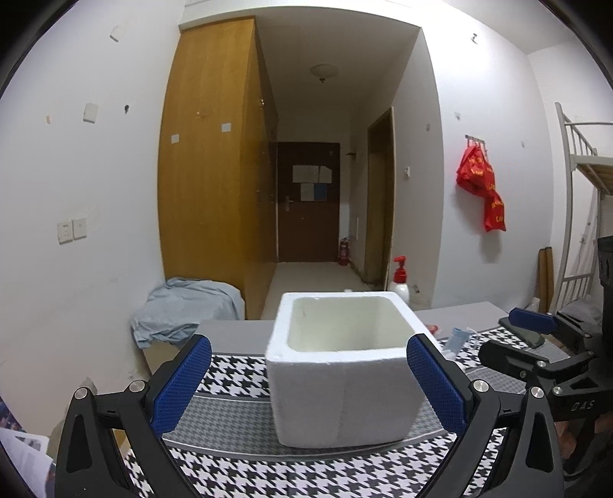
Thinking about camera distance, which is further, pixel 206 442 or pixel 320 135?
pixel 320 135

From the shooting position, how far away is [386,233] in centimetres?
251.8

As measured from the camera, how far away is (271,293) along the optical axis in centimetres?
268.4

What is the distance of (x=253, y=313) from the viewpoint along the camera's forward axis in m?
1.772

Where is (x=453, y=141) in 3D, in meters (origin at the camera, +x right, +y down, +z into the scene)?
(0.939, -0.807, 1.159)

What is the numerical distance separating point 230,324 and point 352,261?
10.583 ft

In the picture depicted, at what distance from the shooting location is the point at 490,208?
3.991 ft

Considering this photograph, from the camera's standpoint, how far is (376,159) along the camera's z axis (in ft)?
8.422

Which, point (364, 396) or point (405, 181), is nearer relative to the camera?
point (364, 396)

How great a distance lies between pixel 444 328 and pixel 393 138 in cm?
197.4

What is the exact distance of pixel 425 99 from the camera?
1235 millimetres

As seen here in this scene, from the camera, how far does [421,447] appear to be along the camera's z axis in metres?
0.221

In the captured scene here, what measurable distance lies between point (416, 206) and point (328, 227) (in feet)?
7.600

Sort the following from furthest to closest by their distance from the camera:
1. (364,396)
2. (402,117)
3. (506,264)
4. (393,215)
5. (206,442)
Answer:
1. (393,215)
2. (402,117)
3. (506,264)
4. (206,442)
5. (364,396)

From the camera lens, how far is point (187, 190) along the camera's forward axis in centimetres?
127.2

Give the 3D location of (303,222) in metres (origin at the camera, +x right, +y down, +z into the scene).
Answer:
(-0.073, -0.720, 3.855)

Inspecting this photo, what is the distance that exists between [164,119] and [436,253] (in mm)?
2026

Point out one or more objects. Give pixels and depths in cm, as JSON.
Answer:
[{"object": "grey-blue cloth", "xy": [184, 310], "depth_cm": 109.6}, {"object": "houndstooth cloth", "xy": [238, 372], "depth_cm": 39.5}, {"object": "white foam box", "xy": [341, 383], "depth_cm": 20.1}]
